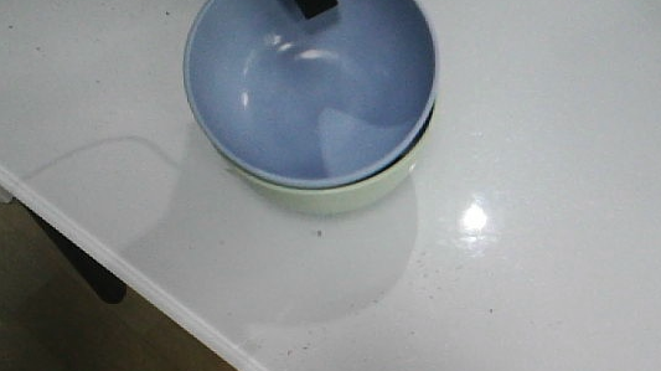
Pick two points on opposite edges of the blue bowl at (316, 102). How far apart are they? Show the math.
Real size ≈ 13.4 cm
Edge pixels: (186, 89), (434, 89)
Size in the image = 434 - 186 = 248 px
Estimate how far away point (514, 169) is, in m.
0.397
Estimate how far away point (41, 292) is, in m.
1.216
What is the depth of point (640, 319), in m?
0.347
